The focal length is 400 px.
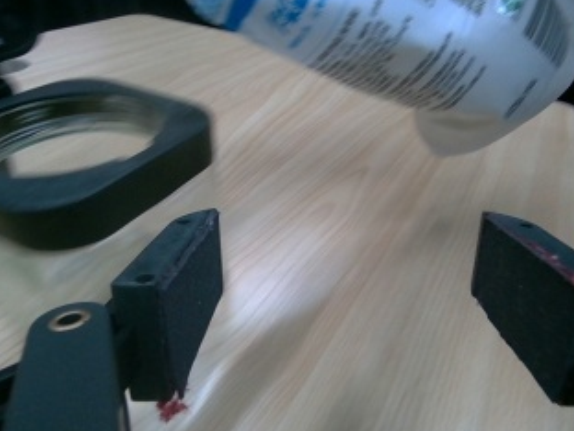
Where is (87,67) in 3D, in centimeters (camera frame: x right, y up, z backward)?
(-20.2, 15.1, -41.6)

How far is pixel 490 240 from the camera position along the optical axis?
0.301 ft

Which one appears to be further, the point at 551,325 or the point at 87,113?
the point at 87,113

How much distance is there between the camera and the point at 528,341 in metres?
0.08

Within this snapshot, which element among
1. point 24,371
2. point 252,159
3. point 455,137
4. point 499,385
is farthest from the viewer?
point 252,159

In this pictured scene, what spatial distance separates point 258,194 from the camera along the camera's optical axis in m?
0.24

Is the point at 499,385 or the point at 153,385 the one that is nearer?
the point at 153,385

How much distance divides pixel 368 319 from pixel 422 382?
0.109 ft

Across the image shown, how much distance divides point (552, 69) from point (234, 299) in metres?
0.17

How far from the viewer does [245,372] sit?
0.498 ft

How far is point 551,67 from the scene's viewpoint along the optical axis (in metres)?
0.17

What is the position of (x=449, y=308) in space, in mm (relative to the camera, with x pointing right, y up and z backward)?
(74, -42, -176)

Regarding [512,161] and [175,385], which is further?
[512,161]

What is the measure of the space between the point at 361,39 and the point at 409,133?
0.583 ft

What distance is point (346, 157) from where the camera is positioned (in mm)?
282

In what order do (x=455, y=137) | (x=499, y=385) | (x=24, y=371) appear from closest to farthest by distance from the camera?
1. (x=24, y=371)
2. (x=499, y=385)
3. (x=455, y=137)

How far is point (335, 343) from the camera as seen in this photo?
0.532 ft

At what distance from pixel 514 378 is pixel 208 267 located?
13.0cm

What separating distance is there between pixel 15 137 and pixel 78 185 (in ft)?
0.18

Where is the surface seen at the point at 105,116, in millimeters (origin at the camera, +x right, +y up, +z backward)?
(-68, 37, -154)

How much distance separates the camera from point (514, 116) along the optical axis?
0.17 meters

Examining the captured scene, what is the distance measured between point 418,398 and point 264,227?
0.11 metres

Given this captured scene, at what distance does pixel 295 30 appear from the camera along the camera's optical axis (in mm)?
149
